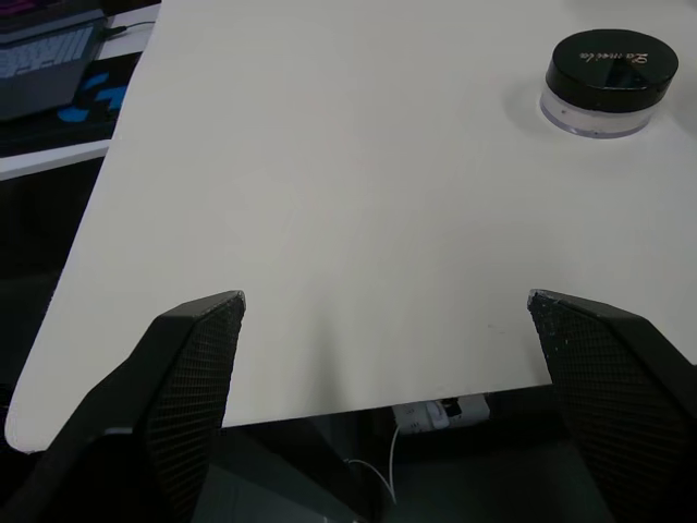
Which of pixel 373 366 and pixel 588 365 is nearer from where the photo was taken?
pixel 588 365

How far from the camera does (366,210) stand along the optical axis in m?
0.19

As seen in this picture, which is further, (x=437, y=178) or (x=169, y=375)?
(x=437, y=178)

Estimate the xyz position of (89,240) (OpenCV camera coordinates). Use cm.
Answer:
(-12.6, -0.9, 21.0)

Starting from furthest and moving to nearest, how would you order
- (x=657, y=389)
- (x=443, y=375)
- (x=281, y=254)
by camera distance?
(x=281, y=254)
(x=443, y=375)
(x=657, y=389)

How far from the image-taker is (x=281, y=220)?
0.650ft

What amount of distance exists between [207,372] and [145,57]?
0.31 meters

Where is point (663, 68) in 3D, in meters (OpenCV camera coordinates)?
(0.137, -0.082, 0.183)

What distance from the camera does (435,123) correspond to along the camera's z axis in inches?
8.61

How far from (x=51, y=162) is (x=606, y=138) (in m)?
0.49

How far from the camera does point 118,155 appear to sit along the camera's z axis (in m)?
0.25

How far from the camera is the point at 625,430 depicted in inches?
2.66

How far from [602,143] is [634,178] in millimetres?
24

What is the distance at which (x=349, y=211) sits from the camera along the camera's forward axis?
0.20 meters

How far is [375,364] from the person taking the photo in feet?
0.50

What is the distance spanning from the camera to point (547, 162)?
0.19 m

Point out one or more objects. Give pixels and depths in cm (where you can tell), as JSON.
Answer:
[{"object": "compact", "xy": [608, 78], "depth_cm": 18.6}, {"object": "bench", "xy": [327, 196]}]

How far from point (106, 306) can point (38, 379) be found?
0.120 feet
